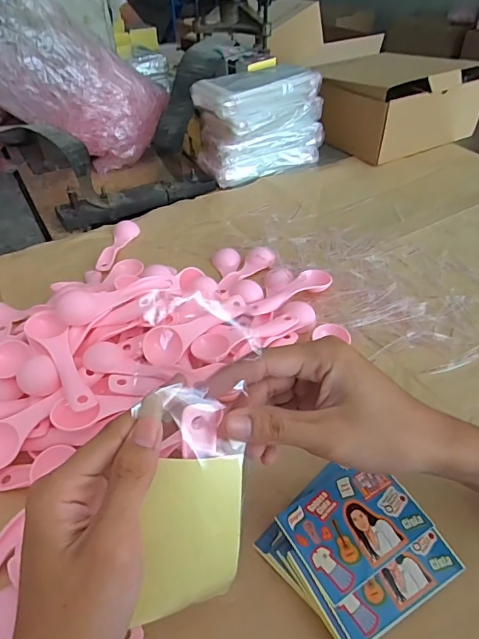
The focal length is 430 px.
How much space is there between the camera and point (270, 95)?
2.123ft

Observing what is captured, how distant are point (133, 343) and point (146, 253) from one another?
19.6 centimetres

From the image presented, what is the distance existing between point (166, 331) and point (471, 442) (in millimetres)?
249

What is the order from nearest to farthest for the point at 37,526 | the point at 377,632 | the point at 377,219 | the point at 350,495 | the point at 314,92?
the point at 37,526
the point at 377,632
the point at 350,495
the point at 377,219
the point at 314,92

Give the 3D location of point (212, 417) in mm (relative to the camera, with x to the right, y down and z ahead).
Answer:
(-15, 54, 236)

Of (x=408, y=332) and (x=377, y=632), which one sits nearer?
(x=377, y=632)

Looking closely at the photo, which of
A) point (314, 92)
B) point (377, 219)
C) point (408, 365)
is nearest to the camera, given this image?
point (408, 365)

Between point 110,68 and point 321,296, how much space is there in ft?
1.632

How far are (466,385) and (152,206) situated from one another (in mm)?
474

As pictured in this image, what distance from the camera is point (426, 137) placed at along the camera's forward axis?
777 mm

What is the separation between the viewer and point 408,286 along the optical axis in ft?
1.589

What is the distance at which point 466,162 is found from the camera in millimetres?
740

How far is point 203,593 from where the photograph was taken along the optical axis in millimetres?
230

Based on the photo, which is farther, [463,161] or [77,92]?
[463,161]

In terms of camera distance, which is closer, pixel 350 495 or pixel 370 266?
pixel 350 495

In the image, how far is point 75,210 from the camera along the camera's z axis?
605 mm

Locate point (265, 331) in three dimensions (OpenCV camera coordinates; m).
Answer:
(0.026, 0.012, 0.423)

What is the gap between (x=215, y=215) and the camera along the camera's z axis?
0.615 m

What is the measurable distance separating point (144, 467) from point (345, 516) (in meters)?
0.156

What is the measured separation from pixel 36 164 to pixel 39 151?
1.69 inches

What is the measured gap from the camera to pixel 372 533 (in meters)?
0.280

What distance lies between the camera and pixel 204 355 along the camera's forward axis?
0.392m

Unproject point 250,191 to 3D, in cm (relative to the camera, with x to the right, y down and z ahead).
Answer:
(1.8, -20.2, 67.6)
